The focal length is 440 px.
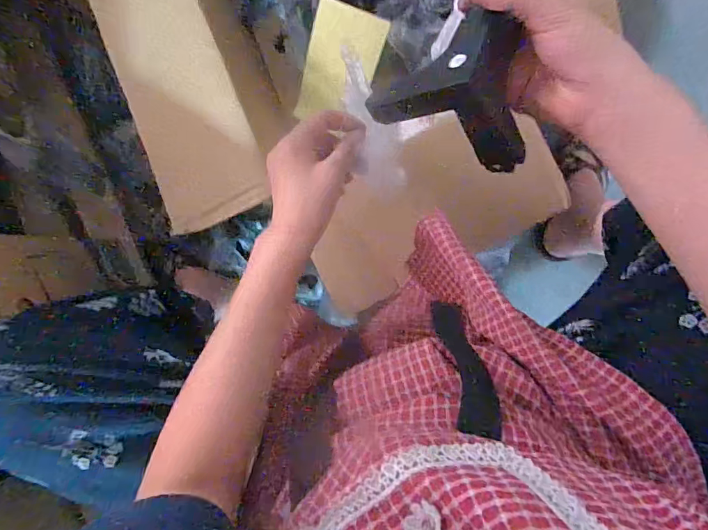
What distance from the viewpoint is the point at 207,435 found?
36.1 cm

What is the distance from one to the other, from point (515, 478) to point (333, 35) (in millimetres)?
719

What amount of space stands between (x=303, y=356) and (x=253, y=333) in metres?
0.059

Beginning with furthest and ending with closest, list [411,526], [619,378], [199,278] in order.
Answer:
[199,278] → [619,378] → [411,526]

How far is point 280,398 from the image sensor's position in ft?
1.308

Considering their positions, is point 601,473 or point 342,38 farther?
point 342,38

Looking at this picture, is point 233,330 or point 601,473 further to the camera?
point 233,330

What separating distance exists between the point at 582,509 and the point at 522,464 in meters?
0.040

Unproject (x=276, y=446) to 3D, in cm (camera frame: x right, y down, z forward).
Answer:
(-6.8, 15.7, 39.1)

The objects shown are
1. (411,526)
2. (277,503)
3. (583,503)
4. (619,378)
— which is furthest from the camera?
(277,503)

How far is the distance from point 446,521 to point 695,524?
0.120m

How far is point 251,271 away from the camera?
381 millimetres

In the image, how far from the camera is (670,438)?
308mm

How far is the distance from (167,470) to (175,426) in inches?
1.20

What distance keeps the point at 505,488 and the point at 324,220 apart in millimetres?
250

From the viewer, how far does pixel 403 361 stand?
38.2 centimetres

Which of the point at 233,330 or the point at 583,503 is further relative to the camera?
the point at 233,330

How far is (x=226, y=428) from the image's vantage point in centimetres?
36.9

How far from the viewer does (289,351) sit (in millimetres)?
406

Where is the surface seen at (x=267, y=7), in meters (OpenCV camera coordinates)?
(-0.157, -0.466, 0.766)

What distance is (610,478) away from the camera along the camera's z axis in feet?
0.849

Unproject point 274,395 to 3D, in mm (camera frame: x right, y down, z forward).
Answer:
(-71, 115, 396)

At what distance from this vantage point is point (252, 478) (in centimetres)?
37.5
